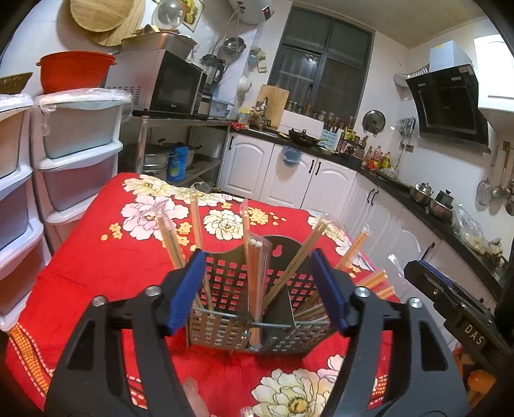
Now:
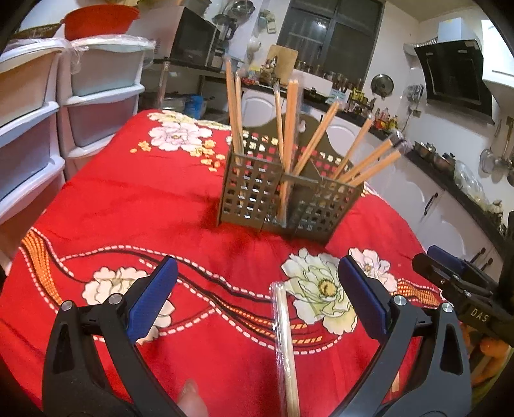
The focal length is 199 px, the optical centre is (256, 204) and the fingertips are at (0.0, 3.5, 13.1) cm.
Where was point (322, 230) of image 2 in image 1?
[299, 349]
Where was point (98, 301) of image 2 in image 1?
out of view
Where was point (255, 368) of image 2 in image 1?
out of view
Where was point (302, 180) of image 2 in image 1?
[272, 326]
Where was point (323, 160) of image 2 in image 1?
[303, 280]
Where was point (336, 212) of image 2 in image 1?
[314, 338]
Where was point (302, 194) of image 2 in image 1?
[273, 331]
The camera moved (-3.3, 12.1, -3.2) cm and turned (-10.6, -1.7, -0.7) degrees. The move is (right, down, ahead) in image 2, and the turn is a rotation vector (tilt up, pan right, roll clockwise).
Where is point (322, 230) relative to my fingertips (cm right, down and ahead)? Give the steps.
In image 1: (299, 349)
Lens distortion: too large to triangulate
Depth by eye ≈ 27.9 cm
Right of the camera ≈ 9.7 cm
Down from the camera ≈ 3.7 cm
From the fingertips = (right, down, depth) − fingertips = (9.7, 3.7, 27.9) − (0.0, 3.5, 13.1) = (9.7, 0.2, 14.8) cm
Between the fingers? no
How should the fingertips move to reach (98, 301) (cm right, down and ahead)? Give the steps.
In image 1: out of view, so can't triangulate
Depth by eye ≈ 12.8 cm
Right of the camera ≈ -15.2 cm
Down from the camera ≈ 9.3 cm
From the fingertips = (right, down, depth) − fingertips = (-15.2, 9.3, 12.8) − (0.0, 3.5, 13.1) = (-15.2, 5.8, -0.3) cm
Between the fingers? no
